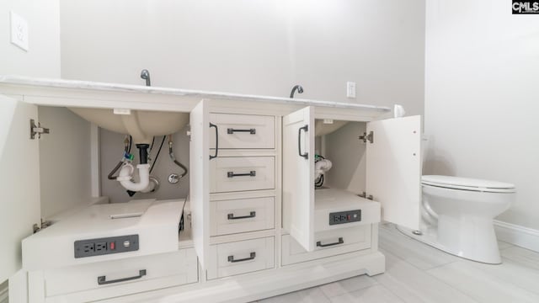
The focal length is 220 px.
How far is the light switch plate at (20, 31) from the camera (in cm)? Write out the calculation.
Edges: (11, 11), (27, 51)
Actual size ≈ 16.4 cm
Size in the image = sqrt((27 - 11)^2 + (51 - 11)^2) = 43 px
Distance from the camera = focal length * actual size / size in the image = 220 * 16.4 / 43 = 83.9 cm
